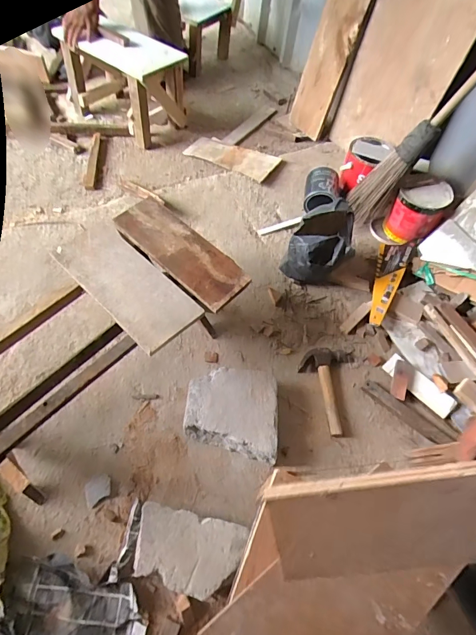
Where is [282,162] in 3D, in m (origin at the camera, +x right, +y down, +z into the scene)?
(0.155, -0.543, 1.360)

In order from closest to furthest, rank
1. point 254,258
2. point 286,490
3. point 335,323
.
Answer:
1. point 286,490
2. point 335,323
3. point 254,258

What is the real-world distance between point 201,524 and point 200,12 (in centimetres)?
210.0

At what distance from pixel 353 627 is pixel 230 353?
0.589 metres

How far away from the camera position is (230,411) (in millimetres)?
825

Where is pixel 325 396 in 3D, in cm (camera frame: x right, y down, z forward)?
(20.9, 18.8, 92.7)

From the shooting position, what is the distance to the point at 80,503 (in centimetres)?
78.0

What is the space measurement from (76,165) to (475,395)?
1.403 meters

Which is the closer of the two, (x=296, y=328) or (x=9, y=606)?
(x=9, y=606)

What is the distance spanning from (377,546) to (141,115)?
137.7 cm

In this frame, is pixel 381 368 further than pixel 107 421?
Yes

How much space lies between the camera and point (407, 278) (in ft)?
3.697

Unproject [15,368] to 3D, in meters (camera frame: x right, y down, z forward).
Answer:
(-0.526, 0.120, 0.916)

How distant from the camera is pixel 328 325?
3.449 ft

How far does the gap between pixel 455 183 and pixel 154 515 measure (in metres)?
1.333

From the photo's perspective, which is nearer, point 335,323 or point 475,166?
point 335,323

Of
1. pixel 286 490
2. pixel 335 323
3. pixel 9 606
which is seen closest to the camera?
pixel 286 490

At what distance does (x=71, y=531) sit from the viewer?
29.70 inches

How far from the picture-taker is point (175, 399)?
0.912 m

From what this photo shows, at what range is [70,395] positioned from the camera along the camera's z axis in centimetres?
70.9

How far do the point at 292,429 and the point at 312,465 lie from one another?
0.286 feet

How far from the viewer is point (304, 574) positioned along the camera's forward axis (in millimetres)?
442

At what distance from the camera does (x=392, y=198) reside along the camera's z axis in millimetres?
1163
